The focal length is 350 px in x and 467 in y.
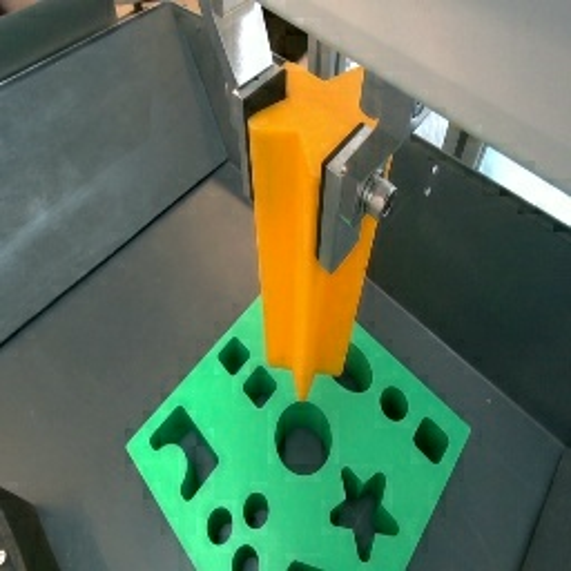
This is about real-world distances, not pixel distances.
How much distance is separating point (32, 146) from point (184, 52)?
0.804 feet

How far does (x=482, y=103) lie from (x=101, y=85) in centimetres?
56.0

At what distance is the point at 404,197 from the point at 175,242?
0.324 m

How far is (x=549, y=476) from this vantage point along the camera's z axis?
347 mm

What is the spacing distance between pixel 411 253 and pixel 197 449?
0.287 metres

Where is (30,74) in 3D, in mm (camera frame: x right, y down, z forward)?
(-331, -210, 458)

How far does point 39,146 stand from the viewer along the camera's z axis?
465mm

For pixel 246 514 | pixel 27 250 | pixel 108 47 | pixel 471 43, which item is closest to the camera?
pixel 471 43

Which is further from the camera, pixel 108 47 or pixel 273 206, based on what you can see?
pixel 108 47

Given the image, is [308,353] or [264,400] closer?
[308,353]

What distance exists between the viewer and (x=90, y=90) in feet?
1.619

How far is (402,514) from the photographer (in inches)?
11.43

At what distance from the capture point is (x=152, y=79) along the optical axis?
0.534 meters

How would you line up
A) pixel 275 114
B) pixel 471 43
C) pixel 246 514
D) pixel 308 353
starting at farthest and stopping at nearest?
pixel 246 514
pixel 308 353
pixel 275 114
pixel 471 43

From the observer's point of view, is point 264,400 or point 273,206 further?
point 264,400

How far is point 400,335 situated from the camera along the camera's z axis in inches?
16.83

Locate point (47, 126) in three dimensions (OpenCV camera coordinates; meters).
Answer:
(-0.315, -0.163, 0.470)

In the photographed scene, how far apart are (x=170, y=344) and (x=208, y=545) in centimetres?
19.8

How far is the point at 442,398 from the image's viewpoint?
1.273 feet

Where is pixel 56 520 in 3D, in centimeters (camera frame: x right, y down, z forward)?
(-22.1, 17.6, 34.3)

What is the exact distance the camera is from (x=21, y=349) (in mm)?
438

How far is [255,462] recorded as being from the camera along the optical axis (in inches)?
12.38

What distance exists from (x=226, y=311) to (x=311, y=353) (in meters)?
0.272
